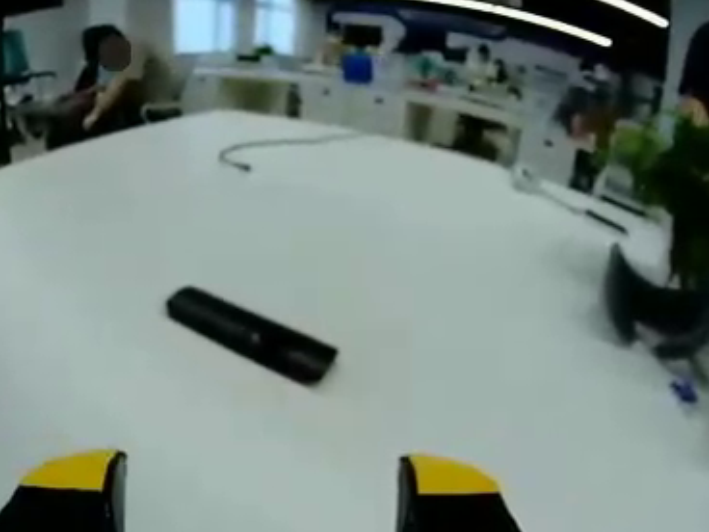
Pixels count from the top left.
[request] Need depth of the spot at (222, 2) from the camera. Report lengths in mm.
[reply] approx. 4537 mm
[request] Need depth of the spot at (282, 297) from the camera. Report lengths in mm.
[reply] approx. 373 mm
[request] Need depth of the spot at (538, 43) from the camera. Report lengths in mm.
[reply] approx. 4772 mm
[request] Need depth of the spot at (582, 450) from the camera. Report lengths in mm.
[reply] approx. 260 mm
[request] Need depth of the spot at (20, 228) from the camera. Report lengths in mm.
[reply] approx. 396 mm
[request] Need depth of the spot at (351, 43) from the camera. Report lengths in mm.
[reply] approx. 5181 mm
